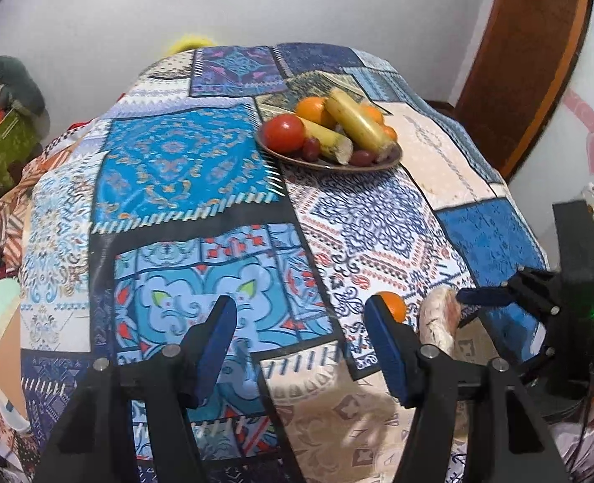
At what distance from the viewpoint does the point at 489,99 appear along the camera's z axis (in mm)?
1373

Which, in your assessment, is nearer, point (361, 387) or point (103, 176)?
point (361, 387)

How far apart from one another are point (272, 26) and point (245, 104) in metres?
1.034

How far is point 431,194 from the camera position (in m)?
0.303

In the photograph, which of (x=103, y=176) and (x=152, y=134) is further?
(x=152, y=134)

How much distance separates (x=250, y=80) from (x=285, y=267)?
1.456 feet

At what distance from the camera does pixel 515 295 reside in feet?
0.493

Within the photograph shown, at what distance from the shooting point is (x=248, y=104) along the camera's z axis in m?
0.409

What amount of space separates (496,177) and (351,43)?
4.411 feet

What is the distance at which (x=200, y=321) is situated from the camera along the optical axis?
18.2cm

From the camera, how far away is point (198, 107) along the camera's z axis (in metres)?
0.378

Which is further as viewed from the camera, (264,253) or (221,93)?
(221,93)

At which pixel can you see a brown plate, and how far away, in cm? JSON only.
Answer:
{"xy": [393, 161], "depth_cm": 28.8}

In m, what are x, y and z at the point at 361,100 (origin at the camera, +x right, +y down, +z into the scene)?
(0.130, -0.285, 0.453)

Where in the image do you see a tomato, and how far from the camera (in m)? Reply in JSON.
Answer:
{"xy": [285, 133], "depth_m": 0.265}

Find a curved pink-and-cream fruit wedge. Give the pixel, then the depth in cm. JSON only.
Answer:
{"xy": [439, 319], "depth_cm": 17.6}

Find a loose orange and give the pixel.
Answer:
(390, 306)

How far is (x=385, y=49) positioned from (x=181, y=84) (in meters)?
1.505

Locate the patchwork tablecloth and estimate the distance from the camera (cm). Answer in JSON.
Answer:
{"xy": [184, 162], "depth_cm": 28.0}

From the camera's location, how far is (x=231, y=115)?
372 millimetres

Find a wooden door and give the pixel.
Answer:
(522,62)

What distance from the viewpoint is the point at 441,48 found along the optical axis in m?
1.299

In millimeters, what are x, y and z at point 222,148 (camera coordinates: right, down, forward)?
(-95, -117, 301)
